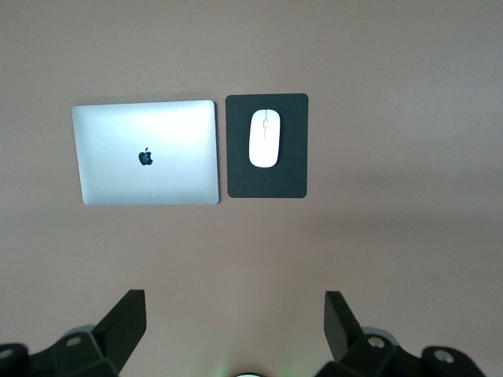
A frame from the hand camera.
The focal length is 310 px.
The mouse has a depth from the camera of 59.3cm.
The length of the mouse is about 11.3cm.
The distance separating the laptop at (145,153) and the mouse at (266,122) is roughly 25.7cm.
